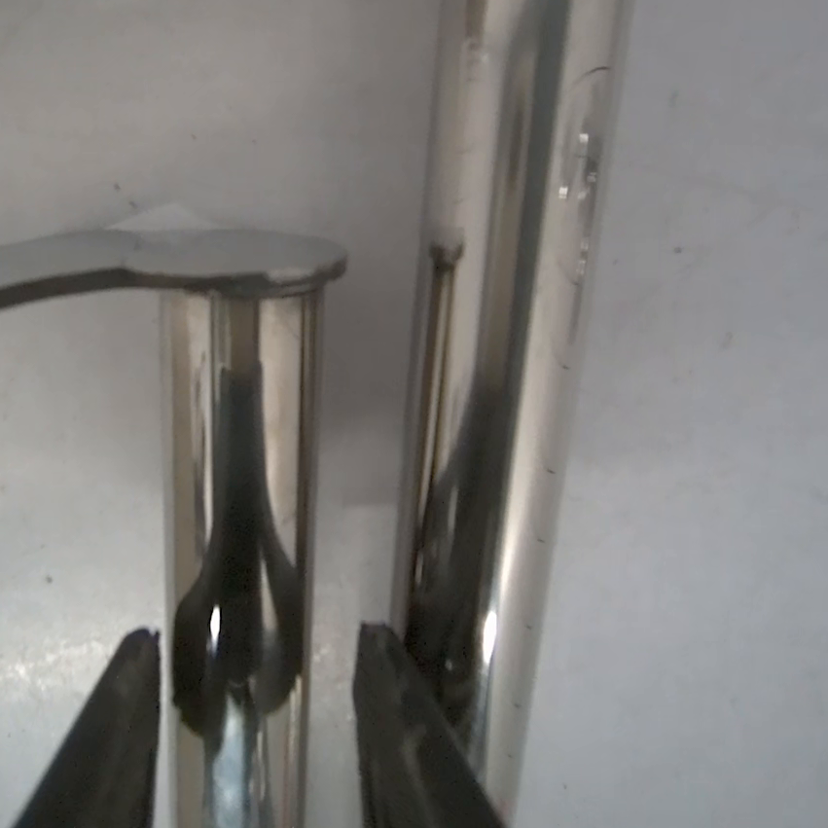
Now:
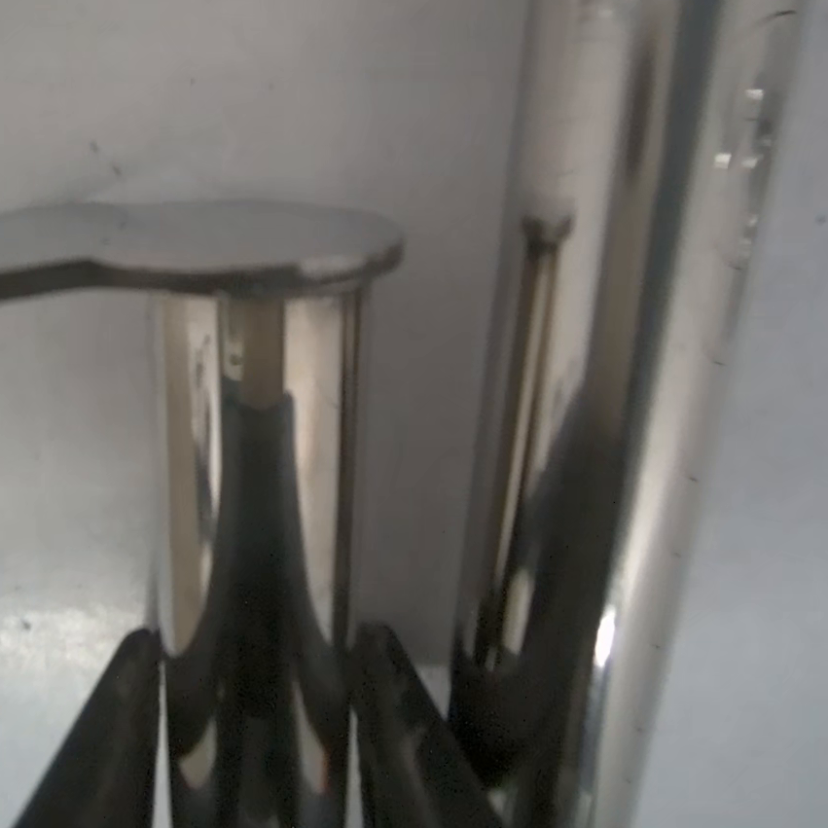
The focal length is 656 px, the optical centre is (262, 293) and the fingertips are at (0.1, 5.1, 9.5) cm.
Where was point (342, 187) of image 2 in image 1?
[306, 221]
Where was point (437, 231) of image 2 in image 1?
[377, 257]
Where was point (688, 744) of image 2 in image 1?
[592, 681]
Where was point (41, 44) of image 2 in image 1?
[77, 107]
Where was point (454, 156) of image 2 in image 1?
[387, 198]
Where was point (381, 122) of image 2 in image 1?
[334, 170]
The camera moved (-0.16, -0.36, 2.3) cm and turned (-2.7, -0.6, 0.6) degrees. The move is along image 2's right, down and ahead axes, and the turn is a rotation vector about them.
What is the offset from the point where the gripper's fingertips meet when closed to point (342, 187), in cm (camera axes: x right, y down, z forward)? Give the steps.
Same point in image 1: (306, 221)
Lens distortion: small
Corrected for the turn = (306, 221) rotated by (2.7, 0.6, -0.6) degrees = (312, 189)
Parallax in x = 312 - 342 = -30 px
Pixels from centre = 312 - 262 = 50 px
Depth = (focal length · move right - pixels from centre · move ahead) / parallax = (656 · (-0.16) - 50 · 2.3) / (-30) = (-104.96 - 115) / (-30) = -219.96 / (-30) = 7.3 cm
Right of the camera = (x - centre x) · depth / focal length = (342 - 262) · 7.3 / 656 = 0.9 cm
Down from the camera = (y - centre y) · depth / focal length = (187 - 293) · 7.3 / 656 = -1.2 cm
From the fingertips = (right, down, depth) - fingertips = (0.9, -1.2, 7.3) - (0.1, 5.1, 9.5) = (0.8, -6.3, -2.2) cm
Between the fingers? no
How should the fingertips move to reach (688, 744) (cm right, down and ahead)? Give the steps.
Same point in image 1: (592, 681)
Lens distortion: small
Corrected for the turn = (592, 681) rotated by (2.7, 0.6, -0.6) degrees = (596, 639)
Parallax in y = 639 - 744 = -105 px
Pixels from centre = 639 - 293 = 346 px
Depth = (focal length · move down - pixels from centre · move ahead) / parallax = (656 · (-0.36) - 346 · 2.3) / (-105) = (-236.16 - 795.8) / (-105) = -1031.96 / (-105) = 9.8 cm
Right of the camera ≈ 6.4 cm
Down from the camera ≈ 6.3 cm
From the fingertips = (right, down, depth) - fingertips = (6.4, 6.3, 9.8) - (0.1, 5.1, 9.5) = (6.3, 1.2, 0.3) cm
Between the fingers? no
